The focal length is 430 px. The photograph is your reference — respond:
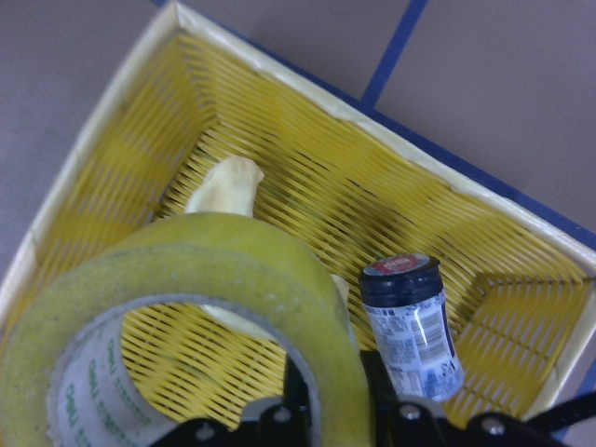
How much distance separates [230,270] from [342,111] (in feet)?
0.434

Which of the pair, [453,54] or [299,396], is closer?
[299,396]

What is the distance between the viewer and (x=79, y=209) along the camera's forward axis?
0.227 metres

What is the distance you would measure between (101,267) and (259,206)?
165 millimetres

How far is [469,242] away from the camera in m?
0.270

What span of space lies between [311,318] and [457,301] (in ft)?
0.663

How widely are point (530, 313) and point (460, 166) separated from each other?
0.102 meters

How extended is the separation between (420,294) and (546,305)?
0.273 ft

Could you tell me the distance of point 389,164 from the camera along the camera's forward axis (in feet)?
0.778

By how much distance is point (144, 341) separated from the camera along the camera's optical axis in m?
0.287

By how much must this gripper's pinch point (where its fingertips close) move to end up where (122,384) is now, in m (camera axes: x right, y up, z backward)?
(-0.081, -0.004, -0.007)

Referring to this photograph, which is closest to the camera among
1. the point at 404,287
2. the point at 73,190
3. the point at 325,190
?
the point at 73,190

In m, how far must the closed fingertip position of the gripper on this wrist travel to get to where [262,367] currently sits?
0.141

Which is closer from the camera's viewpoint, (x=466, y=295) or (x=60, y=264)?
(x=60, y=264)

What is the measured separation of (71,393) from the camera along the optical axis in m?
0.135

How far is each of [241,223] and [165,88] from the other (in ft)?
0.430

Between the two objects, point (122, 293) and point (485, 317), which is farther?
point (485, 317)

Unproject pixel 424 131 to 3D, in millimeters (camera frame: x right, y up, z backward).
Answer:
(82, 61, -284)

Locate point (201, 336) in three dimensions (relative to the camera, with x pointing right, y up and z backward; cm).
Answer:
(-6.5, -7.4, -28.8)

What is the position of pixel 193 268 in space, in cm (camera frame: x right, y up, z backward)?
(-2.9, -1.2, -11.7)

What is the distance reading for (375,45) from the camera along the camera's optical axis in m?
0.277

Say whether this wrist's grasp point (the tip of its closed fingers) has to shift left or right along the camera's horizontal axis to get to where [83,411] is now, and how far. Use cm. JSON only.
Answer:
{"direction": "left", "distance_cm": 8.3}

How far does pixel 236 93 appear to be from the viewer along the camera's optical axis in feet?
0.801

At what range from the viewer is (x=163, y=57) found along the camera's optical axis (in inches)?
8.71

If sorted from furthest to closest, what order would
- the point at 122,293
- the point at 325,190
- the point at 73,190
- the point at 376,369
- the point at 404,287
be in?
the point at 325,190 > the point at 404,287 > the point at 73,190 > the point at 376,369 > the point at 122,293

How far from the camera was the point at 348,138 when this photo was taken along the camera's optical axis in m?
0.234

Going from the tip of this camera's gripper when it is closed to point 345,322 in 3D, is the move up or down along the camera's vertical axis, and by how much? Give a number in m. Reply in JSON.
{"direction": "up", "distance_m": 0.028}
